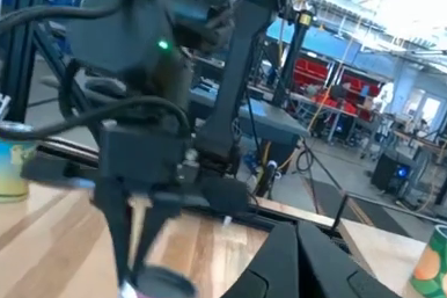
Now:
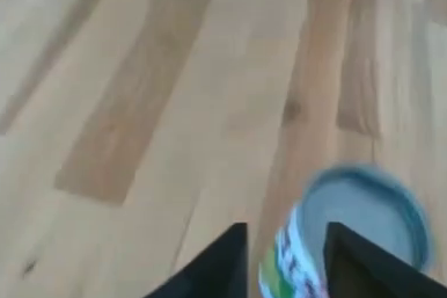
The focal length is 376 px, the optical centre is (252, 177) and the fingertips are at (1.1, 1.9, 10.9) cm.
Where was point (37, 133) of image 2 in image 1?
out of view
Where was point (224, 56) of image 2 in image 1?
[104, 270]
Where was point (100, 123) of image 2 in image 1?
out of view
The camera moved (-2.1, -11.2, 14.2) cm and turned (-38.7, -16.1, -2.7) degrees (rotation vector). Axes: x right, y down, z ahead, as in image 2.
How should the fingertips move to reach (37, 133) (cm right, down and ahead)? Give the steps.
Same point in image 1: out of view, so can't triangulate
Estimated depth ~ 25.1 cm
Right of the camera ~ -14.5 cm
Down from the camera ~ -2.9 cm
Offset = (right, down, depth) - fingertips = (-14.5, -2.9, 25.1) - (1.1, 1.9, 10.9) = (-15.6, -4.8, 14.2) cm
Would the fingertips close on that exact spot? no
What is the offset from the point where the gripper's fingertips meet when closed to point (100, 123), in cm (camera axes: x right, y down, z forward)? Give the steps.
Same point in image 1: out of view, so can't triangulate
Estimated depth ~ 26.5 cm
Right of the camera = (x - centre x) * depth / focal length = (100 - 252) * 26.5 / 376 = -10.7 cm
Down from the camera = (y - centre y) * depth / focal length = (123 - 177) * 26.5 / 376 = -3.8 cm
Offset = (right, down, depth) - fingertips = (-10.7, -3.8, 26.5) - (1.1, 1.9, 10.9) = (-11.8, -5.7, 15.6) cm
Would the fingertips close on that exact spot? no
